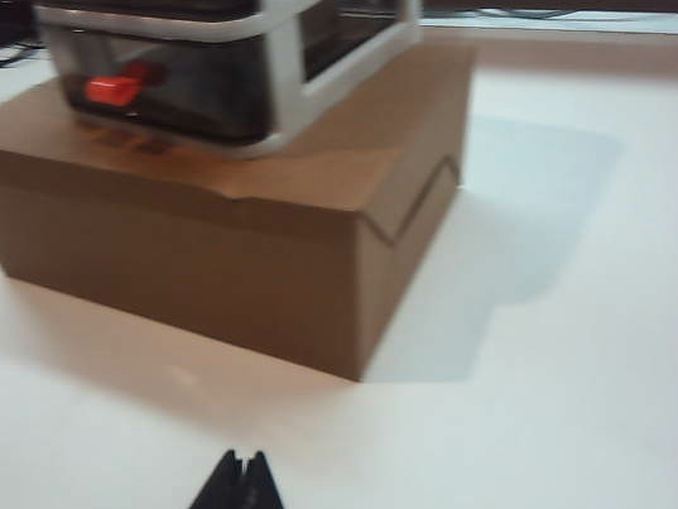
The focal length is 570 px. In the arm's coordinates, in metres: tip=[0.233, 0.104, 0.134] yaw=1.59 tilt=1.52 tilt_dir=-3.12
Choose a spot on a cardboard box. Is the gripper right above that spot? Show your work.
Cardboard box: at (285, 254)
Going straight down, the gripper lands: below the picture
Gap right in the picture ≈ -0.003 m
Gap up in the picture ≈ 0.131 m
Picture right, in the arm's axes = (cos(yaw), sin(yaw)) = (cos(1.59), sin(1.59)) = (-0.019, 1.000)
Picture up, in the arm's axes = (-sin(yaw), cos(yaw)) = (-1.000, -0.019)
Move = gap right × picture right + gap up × picture up = -0.003 × (-0.019, 1.000) + 0.131 × (-1.000, -0.019) = (-0.131, -0.005) m
Target = tip + move = (0.233, 0.104) + (-0.131, -0.005) = (0.102, 0.099) m
Distance to move = √((-0.131)² + (-0.005)²) = 0.131 m
Lined up (within 0.02 m)? 0.131 ≥ 0.02, so no
